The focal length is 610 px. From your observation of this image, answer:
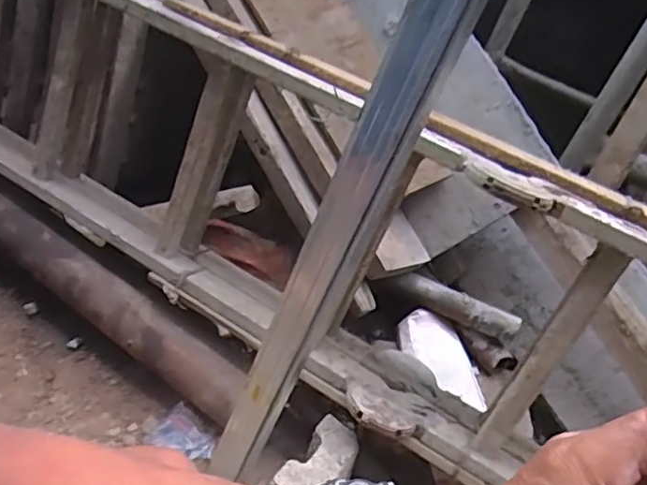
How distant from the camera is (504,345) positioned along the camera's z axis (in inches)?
41.89

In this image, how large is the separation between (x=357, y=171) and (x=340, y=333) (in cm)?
42.1

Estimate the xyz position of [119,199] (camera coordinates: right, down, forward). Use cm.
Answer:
(-37.1, -7.6, 107.7)

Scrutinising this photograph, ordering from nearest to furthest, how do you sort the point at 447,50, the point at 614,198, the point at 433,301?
the point at 447,50 < the point at 614,198 < the point at 433,301

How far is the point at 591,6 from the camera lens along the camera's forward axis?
5.088 feet

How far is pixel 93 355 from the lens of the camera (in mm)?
1026

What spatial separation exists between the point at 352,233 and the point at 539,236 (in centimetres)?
56.6

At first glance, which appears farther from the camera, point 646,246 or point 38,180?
point 38,180

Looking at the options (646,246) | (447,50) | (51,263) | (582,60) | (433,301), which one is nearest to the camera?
(447,50)

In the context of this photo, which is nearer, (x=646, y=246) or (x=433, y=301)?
(x=646, y=246)

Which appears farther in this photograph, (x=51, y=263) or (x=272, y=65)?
(x=51, y=263)

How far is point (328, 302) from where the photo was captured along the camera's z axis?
0.66 meters

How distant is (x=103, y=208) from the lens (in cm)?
104.1

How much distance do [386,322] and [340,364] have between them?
1.263 feet

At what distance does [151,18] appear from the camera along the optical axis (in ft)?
2.78

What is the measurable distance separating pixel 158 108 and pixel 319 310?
82.5 cm

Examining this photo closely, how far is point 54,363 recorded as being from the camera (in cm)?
99.5

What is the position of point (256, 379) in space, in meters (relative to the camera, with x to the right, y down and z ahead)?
(-0.085, 0.170, 0.737)

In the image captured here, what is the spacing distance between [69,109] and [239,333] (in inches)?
18.36

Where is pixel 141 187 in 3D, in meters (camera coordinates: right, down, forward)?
(-0.436, -0.129, 1.428)

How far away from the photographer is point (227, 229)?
115.0 cm

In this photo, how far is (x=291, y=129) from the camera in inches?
42.84

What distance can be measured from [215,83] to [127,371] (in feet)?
1.71
